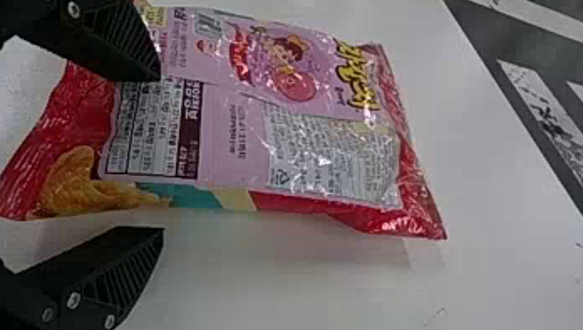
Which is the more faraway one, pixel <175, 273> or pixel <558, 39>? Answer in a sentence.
Checking pixel <175, 273> against pixel <558, 39>, the farther from the camera turns out to be pixel <558, 39>.

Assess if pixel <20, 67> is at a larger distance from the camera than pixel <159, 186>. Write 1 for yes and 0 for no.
1

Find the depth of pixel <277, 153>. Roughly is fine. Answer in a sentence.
Pixel <277, 153> has a depth from the camera of 19 centimeters.

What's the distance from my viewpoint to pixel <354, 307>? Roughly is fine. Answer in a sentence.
Pixel <354, 307> has a depth from the camera of 21 centimeters.

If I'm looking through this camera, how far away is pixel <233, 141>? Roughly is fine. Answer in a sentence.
The distance between the camera and pixel <233, 141> comes out to 18 centimeters.

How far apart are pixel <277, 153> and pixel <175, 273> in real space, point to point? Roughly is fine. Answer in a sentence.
The actual distance between pixel <277, 153> and pixel <175, 273> is close to 8 centimeters.

